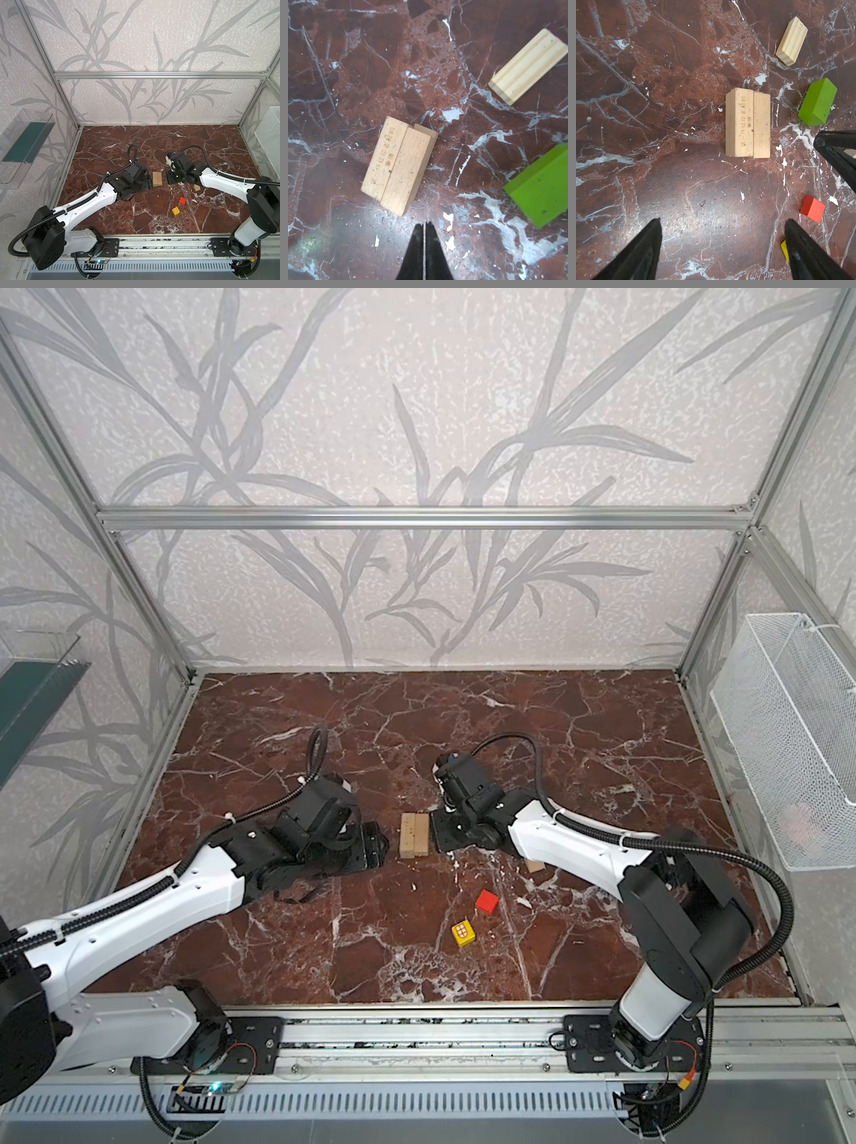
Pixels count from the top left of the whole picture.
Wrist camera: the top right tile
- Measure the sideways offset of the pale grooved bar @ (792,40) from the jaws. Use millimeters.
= 103 to the right
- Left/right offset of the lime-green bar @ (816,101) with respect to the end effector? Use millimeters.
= 140 to the right
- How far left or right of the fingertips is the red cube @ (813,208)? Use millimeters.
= 141 to the right
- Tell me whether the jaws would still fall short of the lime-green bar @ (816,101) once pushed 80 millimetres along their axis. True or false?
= True.
